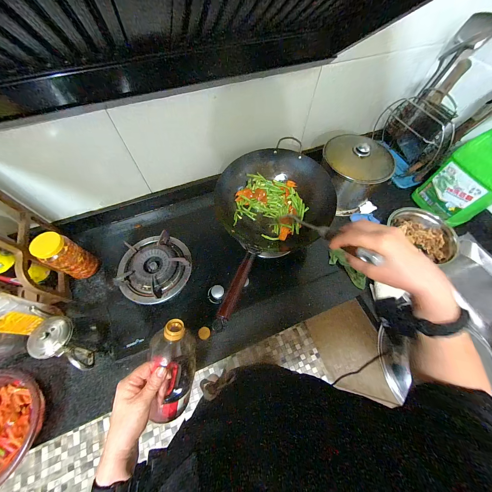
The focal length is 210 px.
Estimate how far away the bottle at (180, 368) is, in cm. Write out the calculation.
Edge pixels: (172, 319), (172, 421)
Physical size ≈ 19.6 cm
Size in pixels = 421 - 319 = 102 px
Depth = focal length · physical size / size in pixels = 210 · 19.6 / 102 = 40.4 cm
